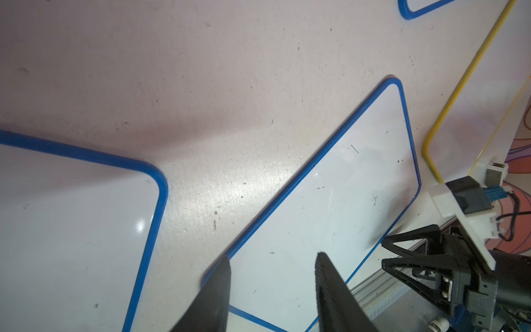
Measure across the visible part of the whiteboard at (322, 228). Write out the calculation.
Actual span ≈ 30.7 cm
Opposite edges: (243, 317), (410, 130)
Apparent span = √((410 - 243)² + (317 - 130)²) = 251 px
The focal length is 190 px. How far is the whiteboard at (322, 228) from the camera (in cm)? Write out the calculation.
Distance = focal length · actual span / apparent span = 190 · 30.7 / 251 = 23.2 cm
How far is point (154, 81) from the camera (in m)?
0.12
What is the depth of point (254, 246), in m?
0.19
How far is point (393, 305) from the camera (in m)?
0.42
